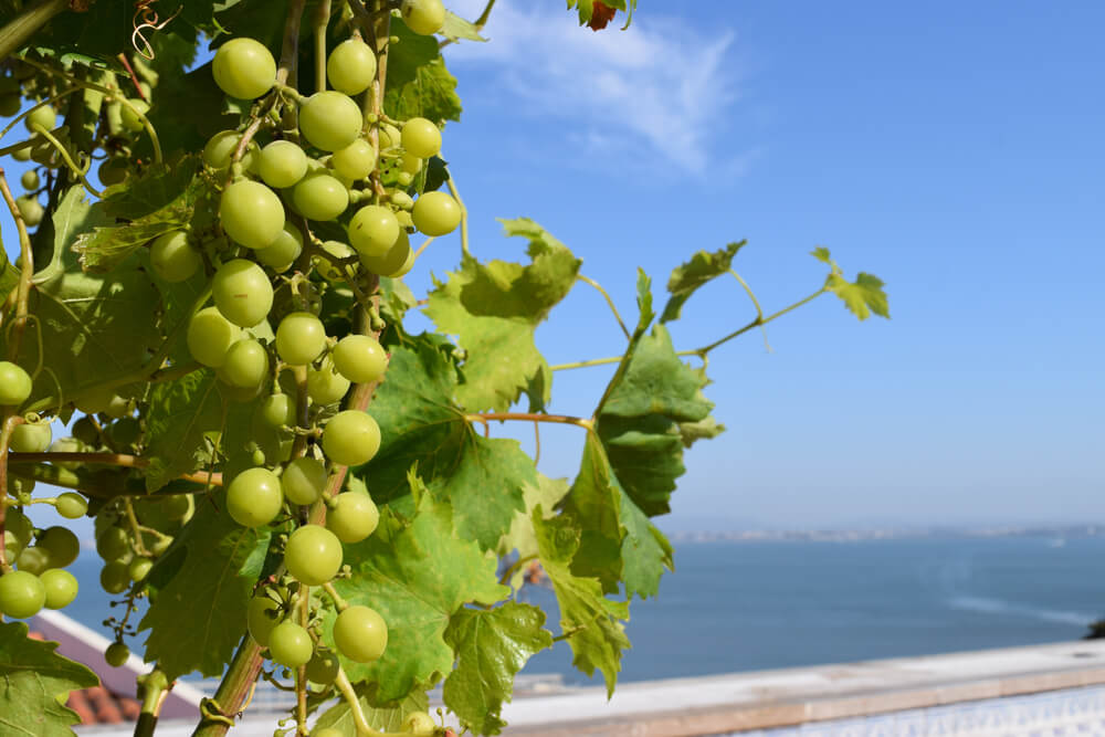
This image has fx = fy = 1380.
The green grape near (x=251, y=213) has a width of 1.5 cm.
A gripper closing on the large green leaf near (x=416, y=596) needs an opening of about 5.6 cm.
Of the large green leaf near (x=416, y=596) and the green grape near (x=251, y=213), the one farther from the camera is the large green leaf.
